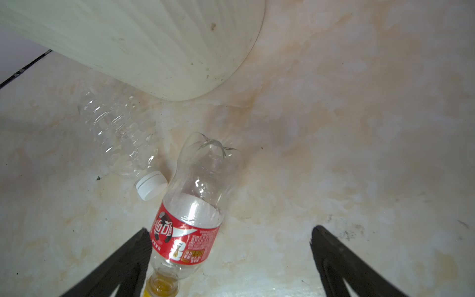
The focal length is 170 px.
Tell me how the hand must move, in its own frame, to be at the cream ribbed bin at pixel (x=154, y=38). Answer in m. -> You'd move 0.052 metres left, 0.095 metres up and 0.075 metres forward.
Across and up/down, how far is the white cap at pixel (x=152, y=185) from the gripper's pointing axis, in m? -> To line the gripper up with the white cap at pixel (x=152, y=185) in its own frame, it should move 0.087 metres left and 0.041 metres down.
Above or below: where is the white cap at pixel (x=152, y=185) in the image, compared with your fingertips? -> In the image, the white cap at pixel (x=152, y=185) is above the fingertips.
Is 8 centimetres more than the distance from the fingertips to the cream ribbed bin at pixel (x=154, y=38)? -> nope
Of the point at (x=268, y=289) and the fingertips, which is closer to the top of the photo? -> The fingertips are closer to the top edge than the point at (x=268, y=289).
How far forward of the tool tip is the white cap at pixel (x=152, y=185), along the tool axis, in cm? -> Roughly 8.7 centimetres ahead of the tips.
